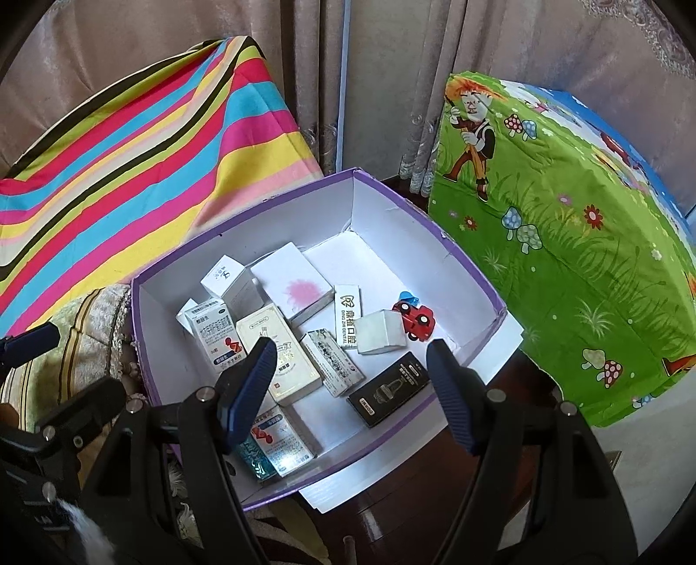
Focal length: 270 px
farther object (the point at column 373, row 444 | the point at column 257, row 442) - The point at column 257, row 442.
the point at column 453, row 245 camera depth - 25.8 centimetres.
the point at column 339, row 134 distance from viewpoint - 75.8 centimetres.
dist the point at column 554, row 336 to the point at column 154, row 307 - 67.7 centimetres.
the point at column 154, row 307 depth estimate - 23.8 centimetres.
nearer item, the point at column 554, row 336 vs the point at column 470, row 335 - The point at column 470, row 335.
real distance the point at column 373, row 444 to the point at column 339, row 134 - 81.0 centimetres.
